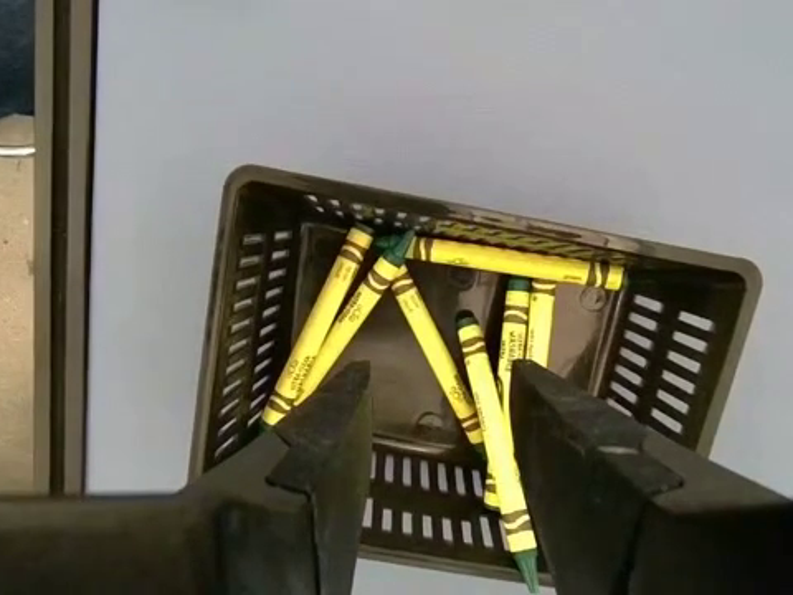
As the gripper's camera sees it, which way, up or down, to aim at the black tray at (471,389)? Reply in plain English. Go down to aim at the black tray at (471,389).
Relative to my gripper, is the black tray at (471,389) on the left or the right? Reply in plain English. Right, judging by the image.
